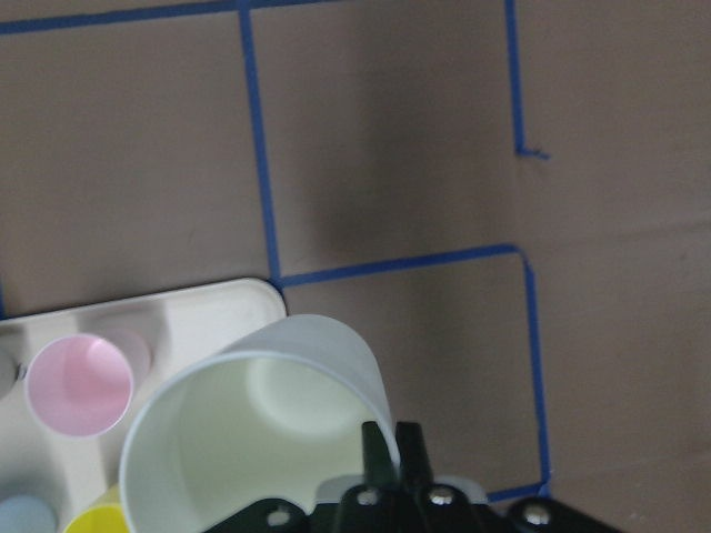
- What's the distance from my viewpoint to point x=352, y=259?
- Measured from the camera, point x=352, y=259 is 0.486 m away.
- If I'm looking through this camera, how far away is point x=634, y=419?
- In camera coordinates, point x=634, y=419 has a depth of 0.530 m.
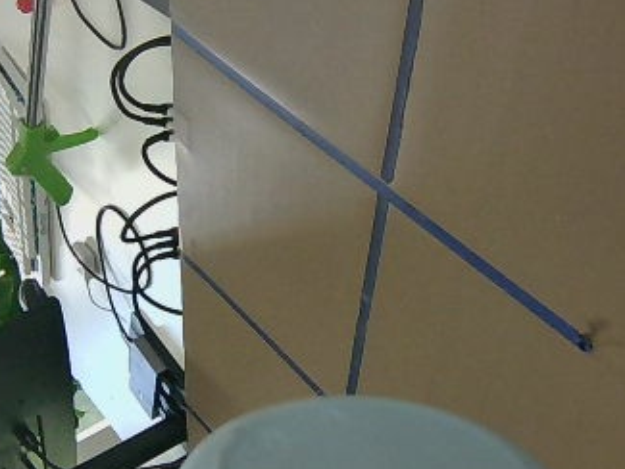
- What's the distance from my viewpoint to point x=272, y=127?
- Measured from the camera, point x=272, y=127 is 0.626 m away.
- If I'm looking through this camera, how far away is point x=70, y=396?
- In camera coordinates, point x=70, y=396 has a depth of 1.118 m.
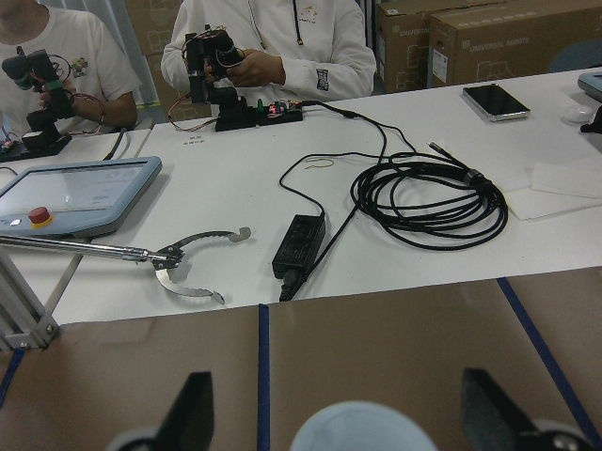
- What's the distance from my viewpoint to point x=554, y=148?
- Measured from the camera, point x=554, y=148 is 0.739 m away.
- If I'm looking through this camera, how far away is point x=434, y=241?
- In camera coordinates, point x=434, y=241 has a depth of 0.593 m.
